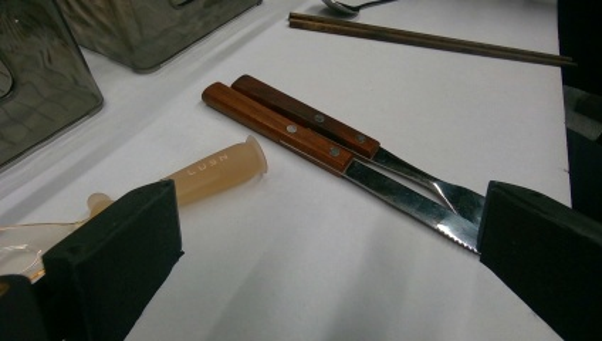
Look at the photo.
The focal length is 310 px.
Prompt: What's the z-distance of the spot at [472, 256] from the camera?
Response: 14.4 centimetres

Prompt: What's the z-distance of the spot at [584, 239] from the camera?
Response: 6.1 centimetres

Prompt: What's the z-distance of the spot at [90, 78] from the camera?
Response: 16.9 centimetres

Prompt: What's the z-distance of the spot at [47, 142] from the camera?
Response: 16.3 centimetres

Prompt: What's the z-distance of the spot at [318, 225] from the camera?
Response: 14.8 centimetres

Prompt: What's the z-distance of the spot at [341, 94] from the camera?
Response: 21.3 centimetres

